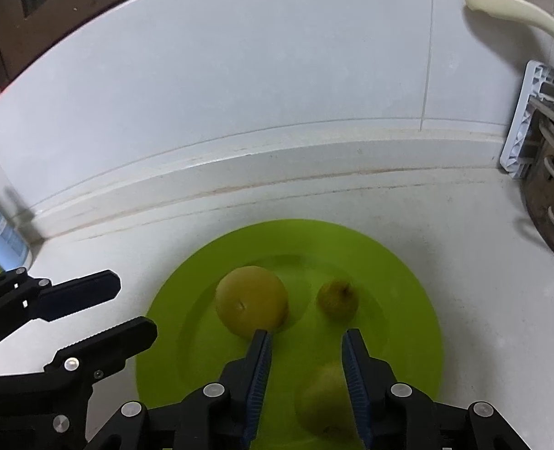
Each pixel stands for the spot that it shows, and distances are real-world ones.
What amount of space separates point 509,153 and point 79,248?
582mm

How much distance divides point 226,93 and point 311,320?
0.757 feet

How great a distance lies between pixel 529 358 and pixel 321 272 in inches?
7.67

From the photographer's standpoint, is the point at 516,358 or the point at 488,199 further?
the point at 488,199

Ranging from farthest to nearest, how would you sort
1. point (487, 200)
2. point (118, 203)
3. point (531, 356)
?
point (118, 203)
point (487, 200)
point (531, 356)

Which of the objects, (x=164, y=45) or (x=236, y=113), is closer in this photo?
(x=164, y=45)

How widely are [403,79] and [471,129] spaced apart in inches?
4.60

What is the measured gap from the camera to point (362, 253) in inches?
8.51

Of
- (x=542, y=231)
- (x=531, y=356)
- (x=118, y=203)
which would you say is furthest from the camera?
(x=118, y=203)

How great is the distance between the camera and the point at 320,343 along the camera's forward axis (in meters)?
0.183

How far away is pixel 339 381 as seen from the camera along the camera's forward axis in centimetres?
12.2

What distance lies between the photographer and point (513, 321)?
161 mm

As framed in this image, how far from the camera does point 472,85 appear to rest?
0.781 feet

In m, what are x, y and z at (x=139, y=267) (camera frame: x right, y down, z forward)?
(-0.148, 0.041, 0.275)

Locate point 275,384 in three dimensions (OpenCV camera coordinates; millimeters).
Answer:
(-3, 106, 168)

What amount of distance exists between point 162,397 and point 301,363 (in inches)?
4.11

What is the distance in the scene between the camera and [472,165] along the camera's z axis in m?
0.299

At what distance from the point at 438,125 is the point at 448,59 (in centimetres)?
8.6

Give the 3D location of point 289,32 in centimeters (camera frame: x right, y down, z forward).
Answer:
(0.6, -18.3, 22.1)

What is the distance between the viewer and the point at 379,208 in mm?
274

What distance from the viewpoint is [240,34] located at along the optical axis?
0.221m

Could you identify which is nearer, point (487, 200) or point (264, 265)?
point (264, 265)

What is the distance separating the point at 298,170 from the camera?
1.037 ft
